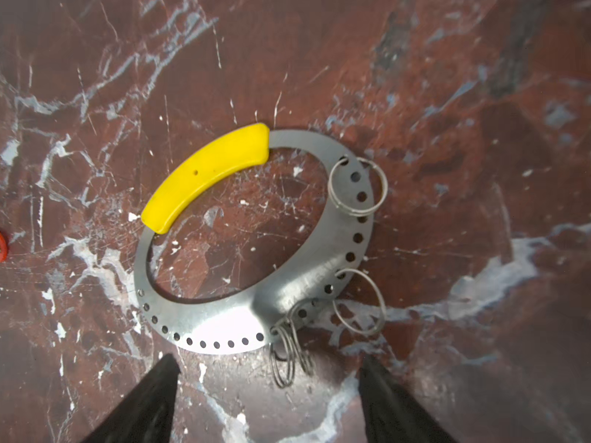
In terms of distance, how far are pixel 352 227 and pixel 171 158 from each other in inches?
3.92

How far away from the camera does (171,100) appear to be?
128 mm

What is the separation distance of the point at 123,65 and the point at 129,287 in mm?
121

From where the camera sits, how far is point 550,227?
0.329 ft

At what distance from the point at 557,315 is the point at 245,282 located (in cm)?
11.9

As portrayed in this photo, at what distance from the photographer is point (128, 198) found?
0.442ft

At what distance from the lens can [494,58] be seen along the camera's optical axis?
10.3cm

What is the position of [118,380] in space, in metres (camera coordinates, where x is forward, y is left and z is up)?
(0.138, 0.108, -0.090)

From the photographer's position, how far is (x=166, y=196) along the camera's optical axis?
0.406ft

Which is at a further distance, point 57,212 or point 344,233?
point 57,212

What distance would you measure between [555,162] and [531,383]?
0.075 metres

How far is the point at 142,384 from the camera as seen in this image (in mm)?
71

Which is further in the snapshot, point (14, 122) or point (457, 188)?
point (14, 122)

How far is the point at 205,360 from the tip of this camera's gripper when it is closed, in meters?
0.052

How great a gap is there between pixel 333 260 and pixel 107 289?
135 mm

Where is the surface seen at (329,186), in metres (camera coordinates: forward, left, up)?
(0.106, -0.013, 0.013)

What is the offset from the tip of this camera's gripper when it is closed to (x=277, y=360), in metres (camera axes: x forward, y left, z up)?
(0.026, -0.004, -0.011)

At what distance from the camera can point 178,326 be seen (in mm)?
127

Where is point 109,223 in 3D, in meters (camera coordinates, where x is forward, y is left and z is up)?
(0.138, 0.112, -0.001)

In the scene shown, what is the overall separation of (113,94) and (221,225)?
10.1 centimetres

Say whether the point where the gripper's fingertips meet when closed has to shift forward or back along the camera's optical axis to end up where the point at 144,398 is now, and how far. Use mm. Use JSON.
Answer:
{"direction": "back", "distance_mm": 27}

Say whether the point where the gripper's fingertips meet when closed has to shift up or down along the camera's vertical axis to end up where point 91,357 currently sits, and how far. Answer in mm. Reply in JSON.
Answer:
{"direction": "down", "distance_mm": 29}

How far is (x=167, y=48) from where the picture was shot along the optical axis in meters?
0.128

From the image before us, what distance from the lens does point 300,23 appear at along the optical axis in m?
0.115

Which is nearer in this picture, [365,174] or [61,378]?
[365,174]
